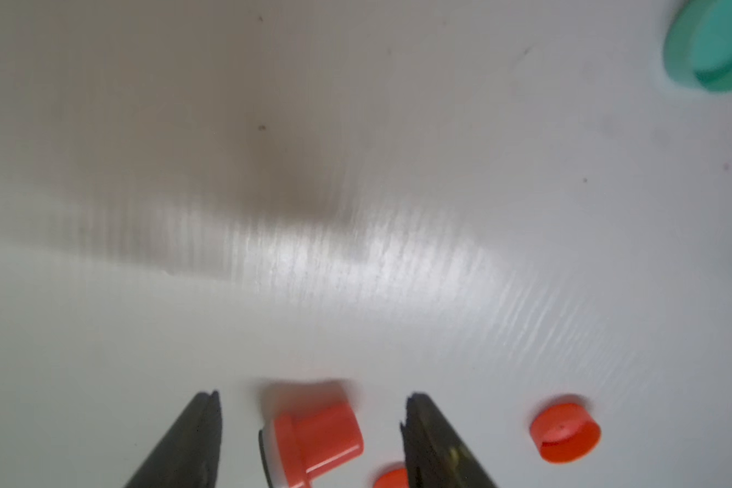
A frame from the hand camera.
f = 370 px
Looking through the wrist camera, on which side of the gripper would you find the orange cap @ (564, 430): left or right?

Right.

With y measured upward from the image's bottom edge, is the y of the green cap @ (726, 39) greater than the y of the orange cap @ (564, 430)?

Yes.

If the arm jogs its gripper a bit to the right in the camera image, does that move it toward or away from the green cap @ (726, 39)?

Toward.

